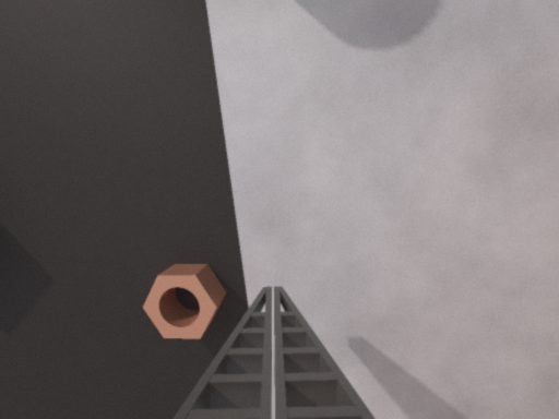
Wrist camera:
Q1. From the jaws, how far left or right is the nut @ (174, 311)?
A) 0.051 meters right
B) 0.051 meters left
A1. B

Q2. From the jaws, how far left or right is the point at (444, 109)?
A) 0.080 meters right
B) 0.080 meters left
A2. A

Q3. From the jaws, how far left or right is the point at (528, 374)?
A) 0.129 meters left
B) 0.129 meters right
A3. B

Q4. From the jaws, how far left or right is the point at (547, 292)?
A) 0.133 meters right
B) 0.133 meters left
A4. A

